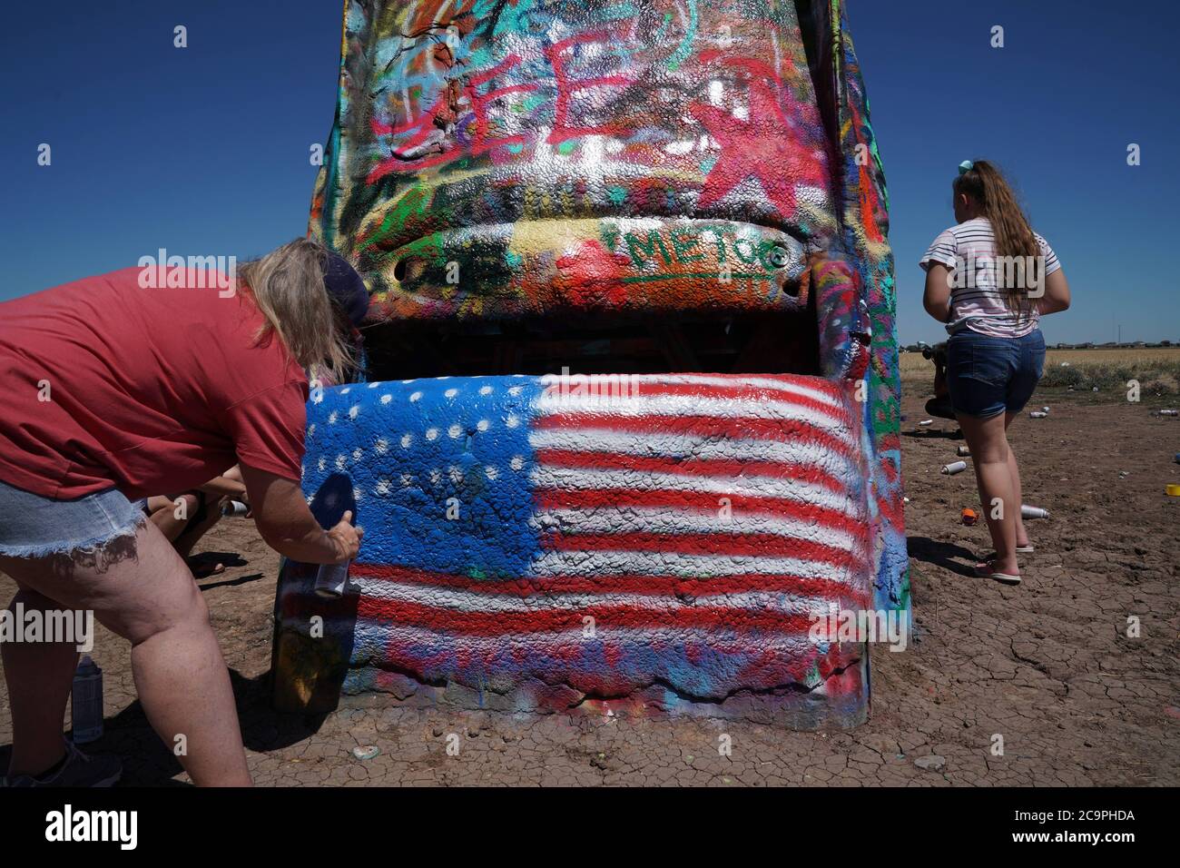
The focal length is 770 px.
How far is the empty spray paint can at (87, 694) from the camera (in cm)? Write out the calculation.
Opposite edges: (87, 654), (87, 744)
Physical size ≈ 27.0 cm
Size in pixels = 744 - 654 = 90 px
Depth = focal length × physical size / size in pixels = 770 × 27.0 / 90 = 231.0 cm
